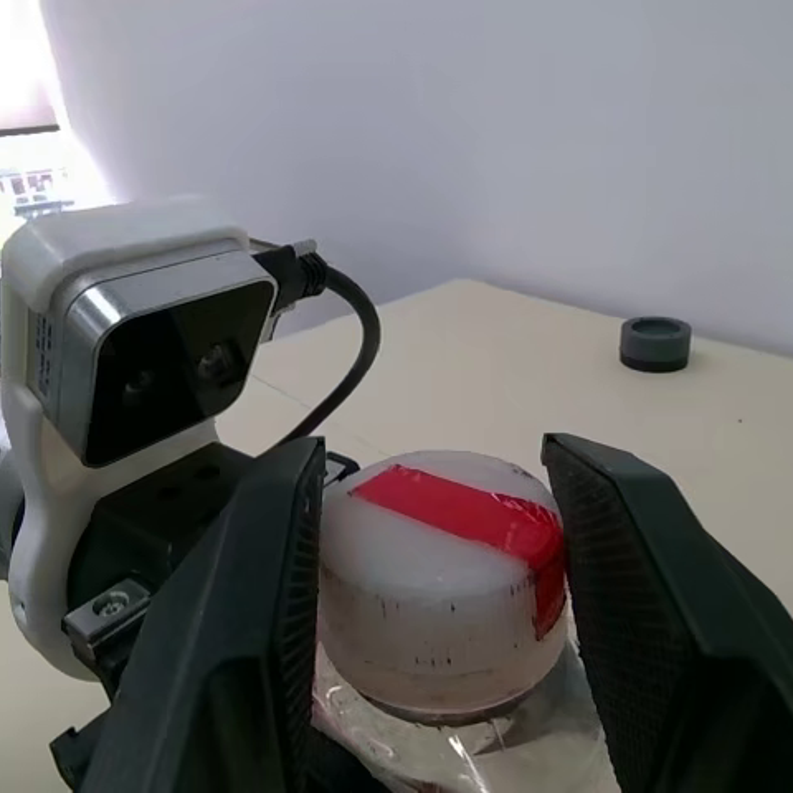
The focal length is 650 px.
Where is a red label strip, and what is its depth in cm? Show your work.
Pixel: (508, 524)
Endpoints: (408, 468), (564, 590)
Size in pixels = sqrt((564 - 408)^2 + (590 - 468)^2) = 198 px
True size ≈ 2.9 cm
Depth = focal length * true size / size in pixels = 650 * 2.9 / 198 = 9.5 cm
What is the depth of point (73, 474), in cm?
14.7
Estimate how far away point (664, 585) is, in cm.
6.3
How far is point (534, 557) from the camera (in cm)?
8.3
